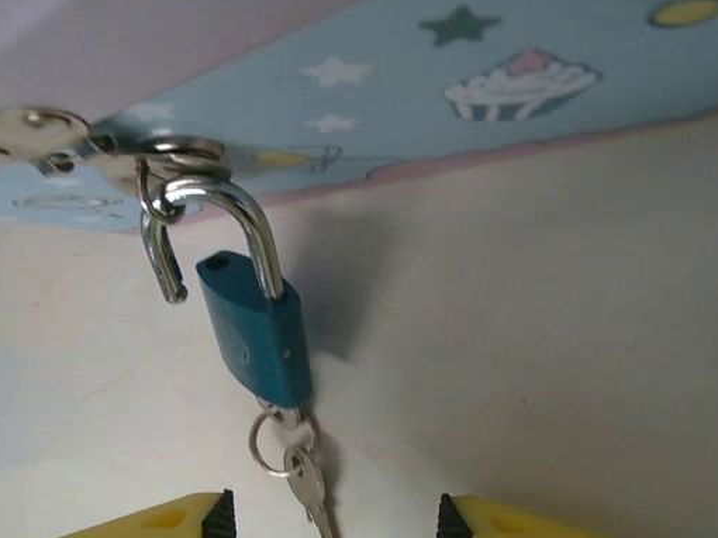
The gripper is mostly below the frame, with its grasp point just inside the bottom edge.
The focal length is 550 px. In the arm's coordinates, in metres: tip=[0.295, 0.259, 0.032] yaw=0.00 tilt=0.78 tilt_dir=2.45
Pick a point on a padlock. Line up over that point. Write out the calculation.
Padlock: pixel (259, 331)
Where the gripper would land: (393, 495)
Offset right in the picture ≈ -0.014 m
Offset up in the picture ≈ 0.032 m
Picture right, in the arm's axes = (cos(yaw), sin(yaw)) = (cos(0.00), sin(0.00)) = (1.000, 0.000)
Picture up, in the arm's axes = (-sin(yaw), cos(yaw)) = (0.000, 1.000)
Move = offset right × picture right + offset up × picture up = -0.014 × (1.000, 0.000) + 0.032 × (0.000, 1.000) = (-0.014, 0.032) m
New position = tip + move = (0.295, 0.259) + (-0.014, 0.032) = (0.281, 0.291) m
Distance to move = √((-0.014)² + 0.032²) = 0.035 m
Lined up before the move (within 0.02 m)? 0.035 ≥ 0.02, so no
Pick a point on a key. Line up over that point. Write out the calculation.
Key: pixel (320, 514)
Where the gripper would land: (393, 495)
Offset right in the picture ≈ -0.016 m
Offset up in the picture ≈ -0.007 m
Picture right, in the arm's axes = (cos(yaw), sin(yaw)) = (cos(0.00), sin(0.00)) = (1.000, 0.000)
Picture up, in the arm's axes = (-sin(yaw), cos(yaw)) = (0.000, 1.000)
Move = offset right × picture right + offset up × picture up = -0.016 × (1.000, 0.000) + (-0.007) × (0.000, 1.000) = (-0.016, -0.007) m
New position = tip + move = (0.295, 0.259) + (-0.016, -0.007) = (0.279, 0.252) m
Distance to move = √((-0.016)² + (-0.007)²) = 0.017 m
Lined up before the move (within 0.02 m)? 0.017 < 0.02, so yes
